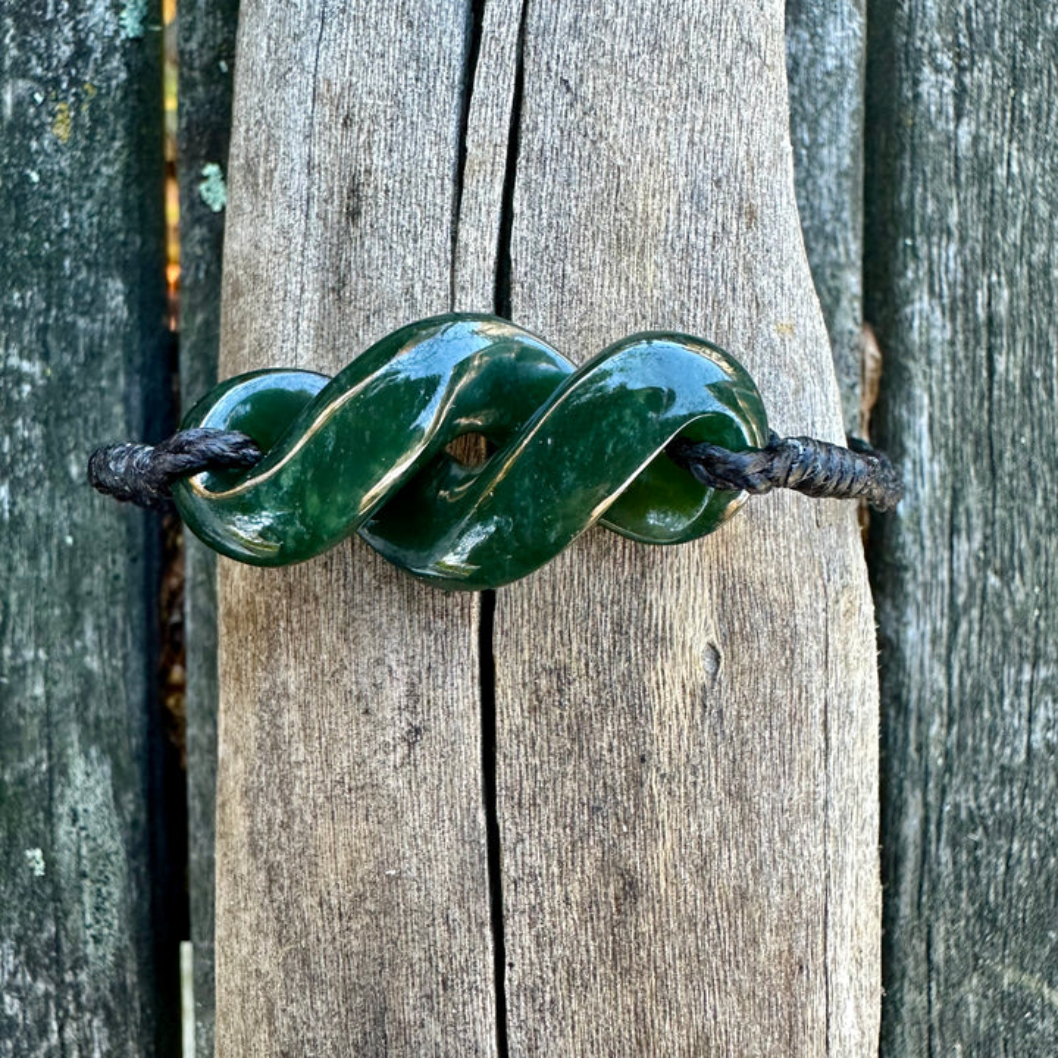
**Question:** Can you measure the polished green stone near (451,500) to point (1052,382) (centimeters)? Number only.
**Answer:** 6.3

**Question:** Estimate, in the real 3D scene, the distance from point (484,231) to point (137,188). [centimeters] Number only.
**Answer:** 4.4

**Question:** is point (858,315) more distant from the lens than the polished green stone near (451,500)
**Answer:** Yes.

**Question:** Out of point (1052,382) and point (484,231), which is closer in?
**Answer:** point (484,231)

